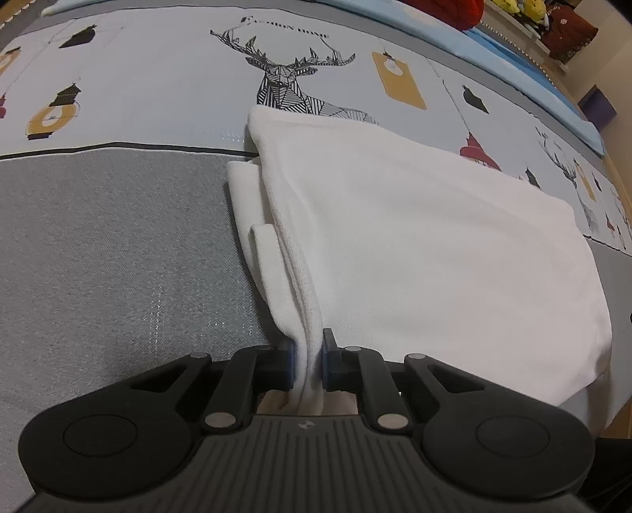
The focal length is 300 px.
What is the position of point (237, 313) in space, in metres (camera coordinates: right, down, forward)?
(-0.042, 0.029, 0.168)

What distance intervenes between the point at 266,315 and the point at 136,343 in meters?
0.082

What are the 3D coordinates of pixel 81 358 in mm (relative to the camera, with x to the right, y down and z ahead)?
(-137, 57, 130)

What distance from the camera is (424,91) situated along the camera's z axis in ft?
1.077

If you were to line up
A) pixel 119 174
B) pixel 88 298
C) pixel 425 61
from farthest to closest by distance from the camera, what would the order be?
pixel 425 61
pixel 119 174
pixel 88 298

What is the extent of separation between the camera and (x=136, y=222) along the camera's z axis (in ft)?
0.553

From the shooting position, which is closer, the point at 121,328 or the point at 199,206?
the point at 121,328

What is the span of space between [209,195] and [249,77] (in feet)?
0.488

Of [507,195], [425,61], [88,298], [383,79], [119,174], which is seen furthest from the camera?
[425,61]

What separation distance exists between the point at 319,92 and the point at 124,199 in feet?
0.694

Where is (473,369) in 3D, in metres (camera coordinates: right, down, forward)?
(0.120, 0.076, 0.179)

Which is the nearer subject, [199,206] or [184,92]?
[199,206]

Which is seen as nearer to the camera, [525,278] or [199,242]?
[199,242]

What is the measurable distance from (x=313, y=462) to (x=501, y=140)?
48.3 cm

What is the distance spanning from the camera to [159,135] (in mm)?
195

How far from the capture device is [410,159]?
8.52 inches

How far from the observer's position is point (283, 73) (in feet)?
0.850

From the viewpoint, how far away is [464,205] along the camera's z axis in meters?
0.216

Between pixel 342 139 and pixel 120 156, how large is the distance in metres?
0.171

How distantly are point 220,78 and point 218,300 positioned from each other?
0.216 m

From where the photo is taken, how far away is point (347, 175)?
0.188 meters

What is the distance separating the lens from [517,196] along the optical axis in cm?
25.1

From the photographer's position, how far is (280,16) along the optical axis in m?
0.313
